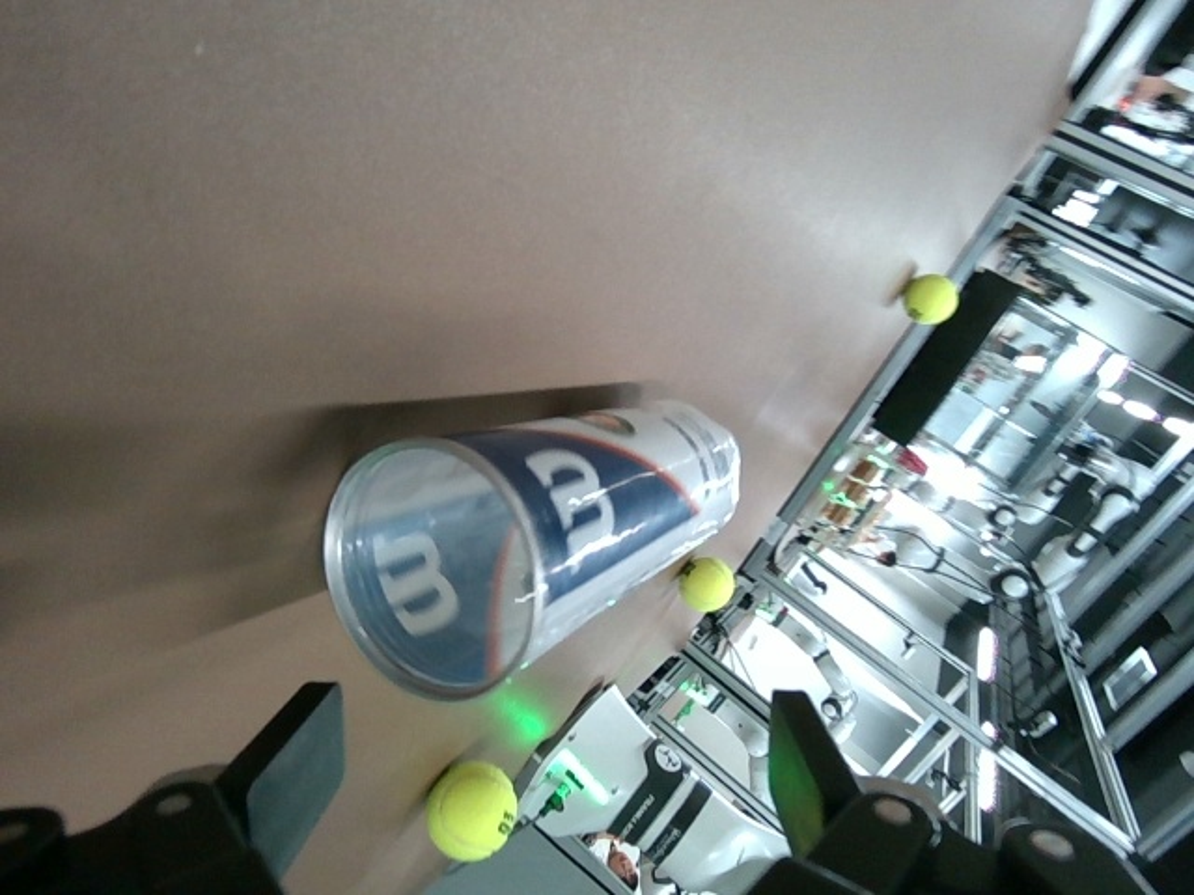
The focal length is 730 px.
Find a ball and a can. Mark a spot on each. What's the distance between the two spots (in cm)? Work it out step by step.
Ball: at (471, 802), depth ≈ 51.8 cm
Can: at (474, 545), depth ≈ 22.2 cm
Gap across the image ≈ 22.9 cm
Depth gap = 51.8 − 22.2 = 29.6 cm
Distance = √(gap across the image² + depth gap²) = √(22.9² + 29.6²) = 37.4 cm
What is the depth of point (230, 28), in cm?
11.3
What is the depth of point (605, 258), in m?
0.258
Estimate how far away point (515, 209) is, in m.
0.199
